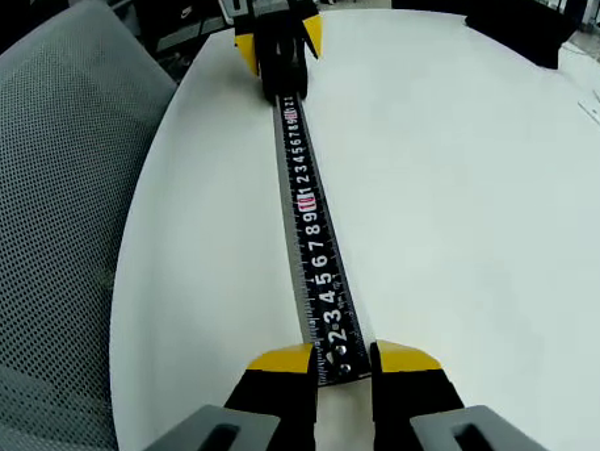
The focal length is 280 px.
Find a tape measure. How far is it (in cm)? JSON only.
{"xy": [321, 284], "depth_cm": 13.7}
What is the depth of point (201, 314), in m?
0.139
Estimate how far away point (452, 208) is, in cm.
17.8
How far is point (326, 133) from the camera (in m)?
0.227
